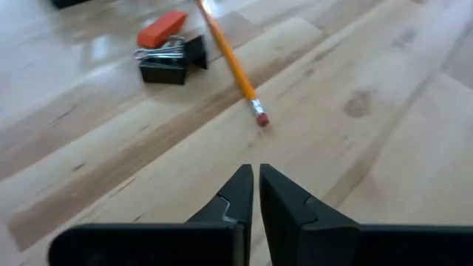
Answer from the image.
Q: How wide is the small orange eraser @ (160, 27) from the gripper's point of view (centimeters)?
A: 1.9 centimeters
Q: What's the depth of the orange pencil @ (230, 63) in this frame?
A. 9.4 centimeters
B. 18.4 centimeters
A: B.
Q: How far off is the small orange eraser @ (160, 27) from whoever took this picture?
A. 53.9 centimeters
B. 90.3 centimeters
C. 32.2 centimeters
D. 19.3 centimeters
A: D.
